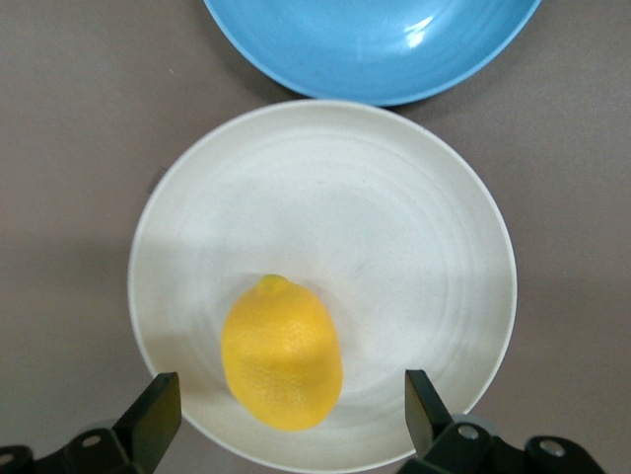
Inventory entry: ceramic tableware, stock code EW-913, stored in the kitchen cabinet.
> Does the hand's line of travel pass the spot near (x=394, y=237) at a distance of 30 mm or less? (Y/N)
N
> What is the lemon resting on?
The white plate
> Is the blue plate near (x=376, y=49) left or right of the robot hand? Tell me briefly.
That's right.
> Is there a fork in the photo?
No, there isn't
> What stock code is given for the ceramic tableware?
EW-913
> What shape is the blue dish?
Round
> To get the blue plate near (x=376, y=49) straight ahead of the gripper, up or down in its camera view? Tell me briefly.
Up, in its own frame.
